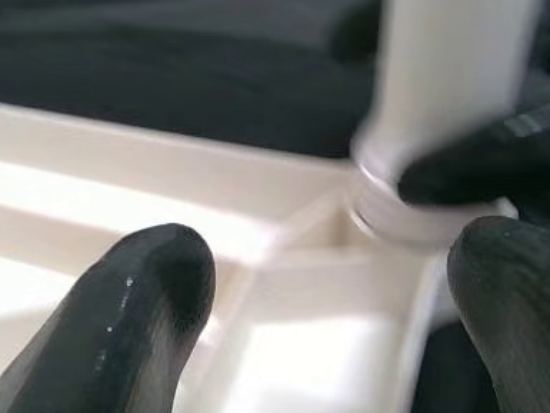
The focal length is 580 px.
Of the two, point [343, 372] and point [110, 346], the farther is point [343, 372].
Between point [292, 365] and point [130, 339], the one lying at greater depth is point [292, 365].
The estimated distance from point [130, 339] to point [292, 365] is 5.1 inches.
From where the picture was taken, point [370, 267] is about 7.4 inches away.
